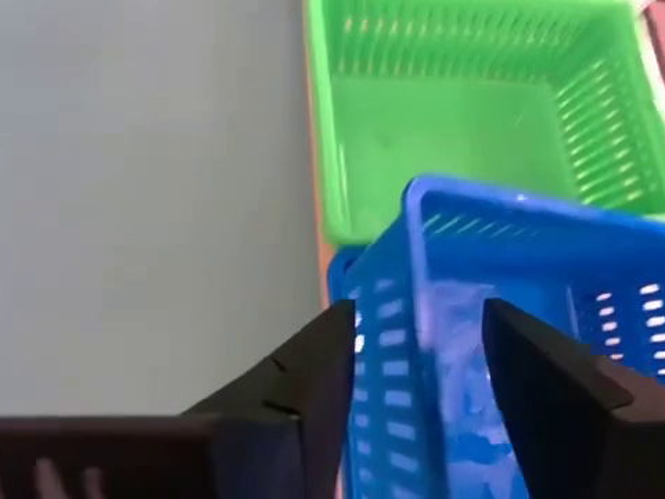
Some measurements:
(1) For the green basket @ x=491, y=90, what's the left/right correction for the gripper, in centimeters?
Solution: 5.8 cm to the right
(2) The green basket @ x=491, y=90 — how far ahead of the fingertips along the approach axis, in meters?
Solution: about 0.225 m
